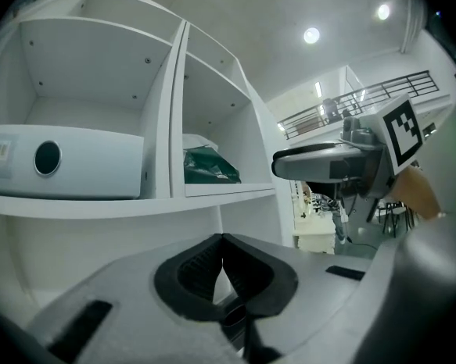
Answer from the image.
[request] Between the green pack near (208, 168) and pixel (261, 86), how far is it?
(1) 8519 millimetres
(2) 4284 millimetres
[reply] 2
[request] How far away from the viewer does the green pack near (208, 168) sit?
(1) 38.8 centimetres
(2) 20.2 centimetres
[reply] 2
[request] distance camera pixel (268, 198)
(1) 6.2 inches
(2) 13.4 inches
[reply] 2
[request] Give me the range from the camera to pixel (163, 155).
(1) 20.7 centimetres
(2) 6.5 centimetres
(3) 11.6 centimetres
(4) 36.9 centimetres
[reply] 3
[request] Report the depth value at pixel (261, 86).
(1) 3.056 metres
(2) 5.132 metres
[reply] 1
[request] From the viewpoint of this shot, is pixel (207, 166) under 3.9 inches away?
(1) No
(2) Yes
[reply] 1
